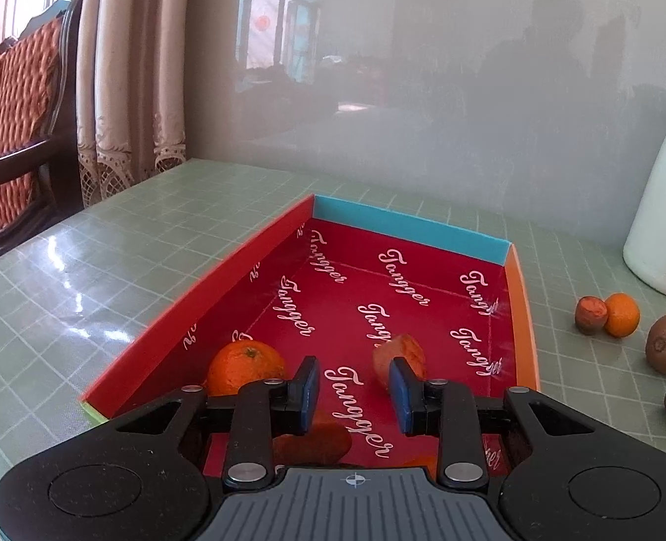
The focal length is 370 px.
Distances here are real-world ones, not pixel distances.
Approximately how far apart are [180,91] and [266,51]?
0.544 ft

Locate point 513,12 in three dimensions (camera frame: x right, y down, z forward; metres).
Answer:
(0.233, -0.347, 0.358)

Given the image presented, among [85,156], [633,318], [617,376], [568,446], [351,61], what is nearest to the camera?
[568,446]

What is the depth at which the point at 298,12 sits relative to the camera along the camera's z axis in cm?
46.4

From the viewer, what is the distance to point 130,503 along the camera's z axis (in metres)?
0.05

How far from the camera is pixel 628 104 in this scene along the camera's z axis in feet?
1.13

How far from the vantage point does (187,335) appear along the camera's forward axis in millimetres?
173

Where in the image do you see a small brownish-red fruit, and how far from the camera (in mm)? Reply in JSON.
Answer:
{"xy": [591, 314], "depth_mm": 245}

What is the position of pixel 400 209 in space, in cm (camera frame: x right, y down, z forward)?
(8.2, -7.5, 44.2)

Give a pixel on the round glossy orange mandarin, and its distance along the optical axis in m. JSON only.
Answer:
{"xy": [246, 367], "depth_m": 0.160}

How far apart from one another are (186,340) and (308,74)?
47.1 centimetres

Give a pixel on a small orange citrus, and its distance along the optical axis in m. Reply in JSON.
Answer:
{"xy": [621, 314], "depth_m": 0.240}

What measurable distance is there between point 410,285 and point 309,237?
0.306 feet

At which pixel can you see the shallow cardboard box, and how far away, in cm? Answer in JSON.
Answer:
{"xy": [419, 230], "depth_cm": 28.3}

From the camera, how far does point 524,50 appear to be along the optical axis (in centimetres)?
37.7

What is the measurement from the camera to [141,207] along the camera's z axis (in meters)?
0.40

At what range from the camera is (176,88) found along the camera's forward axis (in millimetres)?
536

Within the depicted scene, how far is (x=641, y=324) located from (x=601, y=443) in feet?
1.08

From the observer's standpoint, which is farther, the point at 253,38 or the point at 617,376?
the point at 253,38

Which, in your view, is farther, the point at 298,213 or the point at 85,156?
the point at 85,156

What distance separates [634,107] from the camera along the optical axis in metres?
0.34
